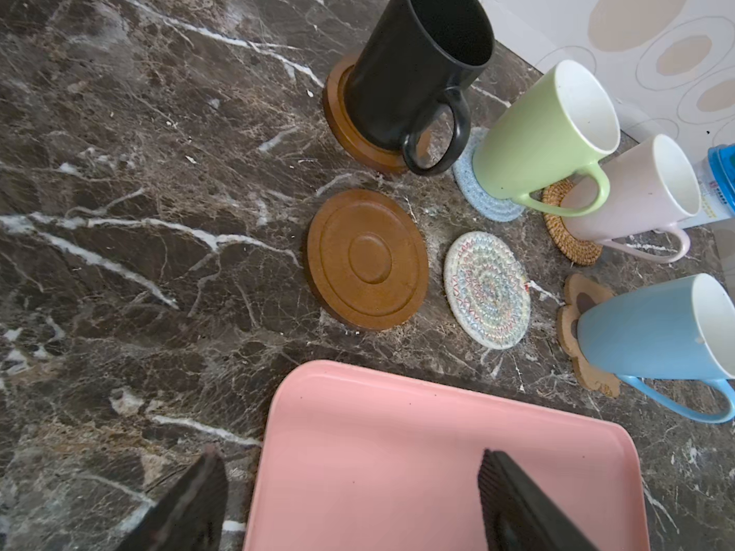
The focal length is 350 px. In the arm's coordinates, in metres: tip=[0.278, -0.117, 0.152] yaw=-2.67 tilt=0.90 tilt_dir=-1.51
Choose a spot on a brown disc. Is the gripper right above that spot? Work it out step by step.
Brown disc: at (365, 248)
Spot straight below the gripper: (248, 435)
Offset right in the picture: about 0.077 m
Offset up in the picture: about 0.127 m
Picture right, in the arm's axes = (cos(yaw), sin(yaw)) = (cos(-2.67), sin(-2.67)) = (-0.891, -0.454)
Picture up, in the arm's axes = (-sin(yaw), cos(yaw)) = (0.454, -0.891)
Move = offset right * picture right + offset up * picture up = 0.077 * (-0.891, -0.454) + 0.127 * (0.454, -0.891) = (-0.011, -0.148) m
New position = tip + move = (0.278, -0.117) + (-0.011, -0.148) = (0.267, -0.265) m
Distance to move = sqrt((-0.011)^2 + (-0.148)^2) = 0.148 m
Lined up (within 0.02 m)? 0.148 >= 0.02, so no
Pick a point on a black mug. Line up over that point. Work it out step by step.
Black mug: at (427, 51)
Spot straight below the gripper: (248, 435)
Offset right in the picture: about 0.076 m
Offset up in the picture: about 0.223 m
Picture right, in the arm's axes = (cos(yaw), sin(yaw)) = (cos(-2.67), sin(-2.67)) = (-0.891, -0.454)
Picture up, in the arm's axes = (-sin(yaw), cos(yaw)) = (0.454, -0.891)
Move = offset right * picture right + offset up * picture up = 0.076 * (-0.891, -0.454) + 0.223 * (0.454, -0.891) = (0.034, -0.233) m
New position = tip + move = (0.278, -0.117) + (0.034, -0.233) = (0.312, -0.350) m
Distance to move = sqrt(0.034^2 + (-0.233)^2) = 0.235 m
Lined up already (within 0.02 m)? 0.235 >= 0.02, so no
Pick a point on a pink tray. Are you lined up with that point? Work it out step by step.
Pink tray: at (365, 513)
Spot straight below the gripper: (248, 435)
Offset right in the picture: about 0.080 m
Offset up in the picture: about -0.048 m
Picture right, in the arm's axes = (cos(yaw), sin(yaw)) = (cos(-2.67), sin(-2.67)) = (-0.891, -0.454)
Picture up, in the arm's axes = (-sin(yaw), cos(yaw)) = (0.454, -0.891)
Move = offset right * picture right + offset up * picture up = 0.080 * (-0.891, -0.454) + (-0.048) * (0.454, -0.891) = (-0.093, 0.006) m
New position = tip + move = (0.278, -0.117) + (-0.093, 0.006) = (0.185, -0.111) m
Distance to move = sqrt((-0.093)^2 + 0.006^2) = 0.093 m
Lined up (within 0.02 m)? 0.093 >= 0.02, so no
